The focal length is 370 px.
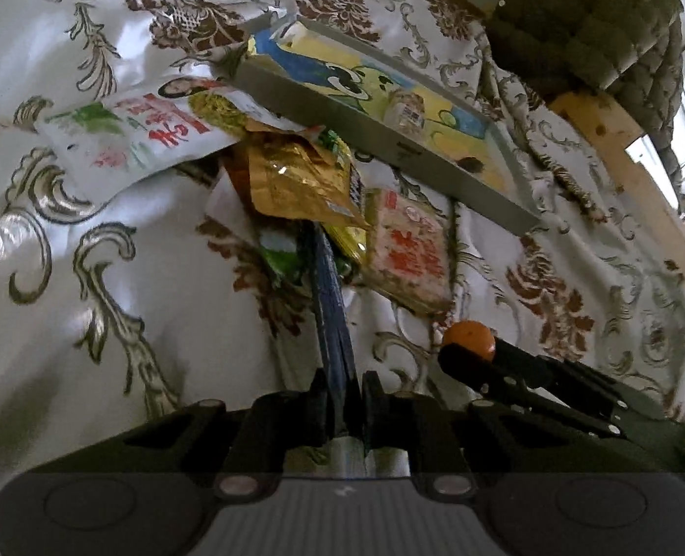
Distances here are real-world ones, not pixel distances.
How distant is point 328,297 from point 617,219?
59.3cm

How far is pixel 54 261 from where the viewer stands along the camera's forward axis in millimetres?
120

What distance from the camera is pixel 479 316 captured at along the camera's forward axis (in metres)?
0.276

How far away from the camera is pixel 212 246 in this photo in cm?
17.8

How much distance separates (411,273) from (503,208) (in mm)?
178

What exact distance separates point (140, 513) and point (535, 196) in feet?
1.730

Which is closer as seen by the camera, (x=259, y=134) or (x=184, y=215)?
(x=184, y=215)

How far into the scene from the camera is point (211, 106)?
0.709 feet

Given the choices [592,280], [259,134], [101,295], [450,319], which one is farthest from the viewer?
[592,280]

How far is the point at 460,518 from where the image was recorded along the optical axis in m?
0.047

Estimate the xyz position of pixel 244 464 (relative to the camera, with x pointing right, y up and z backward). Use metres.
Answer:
(-0.020, -0.037, -0.064)

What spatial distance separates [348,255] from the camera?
23.0cm

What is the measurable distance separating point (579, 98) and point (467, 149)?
0.482m

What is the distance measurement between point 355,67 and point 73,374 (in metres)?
0.491

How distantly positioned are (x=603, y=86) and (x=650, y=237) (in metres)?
0.383

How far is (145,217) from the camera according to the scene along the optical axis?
16.1 cm

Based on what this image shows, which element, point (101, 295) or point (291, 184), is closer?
point (101, 295)

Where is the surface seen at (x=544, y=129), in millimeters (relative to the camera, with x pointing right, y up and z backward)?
(386, 291, -579)

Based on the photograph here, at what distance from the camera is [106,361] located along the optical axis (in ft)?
0.373

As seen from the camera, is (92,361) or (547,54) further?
(547,54)

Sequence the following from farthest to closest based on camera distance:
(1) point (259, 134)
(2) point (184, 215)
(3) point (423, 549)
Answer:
(1) point (259, 134) → (2) point (184, 215) → (3) point (423, 549)

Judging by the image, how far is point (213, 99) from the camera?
22.3 cm

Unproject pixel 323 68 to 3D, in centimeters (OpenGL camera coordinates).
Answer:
(-2.5, 26.4, -40.3)
